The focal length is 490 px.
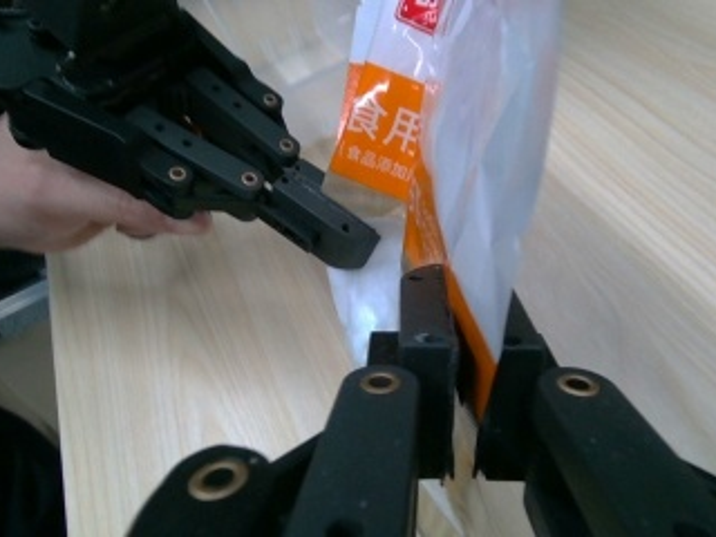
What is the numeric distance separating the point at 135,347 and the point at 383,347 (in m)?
0.222

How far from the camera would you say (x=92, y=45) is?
164 millimetres

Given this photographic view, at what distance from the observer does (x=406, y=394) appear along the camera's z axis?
0.066 meters

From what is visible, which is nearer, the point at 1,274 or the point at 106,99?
the point at 106,99

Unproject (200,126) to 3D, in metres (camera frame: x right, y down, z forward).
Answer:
(-0.062, -0.056, 0.199)

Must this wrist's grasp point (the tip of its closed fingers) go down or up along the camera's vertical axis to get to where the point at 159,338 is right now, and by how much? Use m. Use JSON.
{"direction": "down", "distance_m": 0.029}

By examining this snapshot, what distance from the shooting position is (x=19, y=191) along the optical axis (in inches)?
8.13

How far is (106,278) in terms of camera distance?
0.308 m

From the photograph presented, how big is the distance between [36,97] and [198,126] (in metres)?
0.055

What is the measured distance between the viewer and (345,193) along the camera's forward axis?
17.2cm

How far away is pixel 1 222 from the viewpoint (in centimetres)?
21.8

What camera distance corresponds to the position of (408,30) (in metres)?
0.141

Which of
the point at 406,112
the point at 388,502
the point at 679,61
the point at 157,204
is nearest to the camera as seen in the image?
the point at 388,502

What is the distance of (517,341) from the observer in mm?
76

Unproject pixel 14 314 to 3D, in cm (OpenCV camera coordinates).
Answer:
(-80.4, 10.8, 121.2)

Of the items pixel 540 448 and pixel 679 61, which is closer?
pixel 540 448

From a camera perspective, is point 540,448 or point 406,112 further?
point 406,112

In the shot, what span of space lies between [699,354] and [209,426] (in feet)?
0.727

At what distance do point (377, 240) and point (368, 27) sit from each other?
2.66 inches

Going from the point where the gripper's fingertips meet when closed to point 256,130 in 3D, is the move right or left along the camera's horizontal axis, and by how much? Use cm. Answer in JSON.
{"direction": "left", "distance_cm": 5.7}

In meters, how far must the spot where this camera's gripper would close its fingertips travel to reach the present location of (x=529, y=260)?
0.148

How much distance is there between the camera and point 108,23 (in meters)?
0.164

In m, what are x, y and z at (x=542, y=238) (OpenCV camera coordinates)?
(0.097, -0.016, 0.247)

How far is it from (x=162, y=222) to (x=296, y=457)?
0.534ft

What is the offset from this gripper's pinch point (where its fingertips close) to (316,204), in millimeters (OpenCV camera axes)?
(-33, -31, 62)

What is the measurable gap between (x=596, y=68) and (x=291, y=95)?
0.660 ft

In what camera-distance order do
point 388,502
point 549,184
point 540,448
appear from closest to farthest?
point 388,502 → point 540,448 → point 549,184
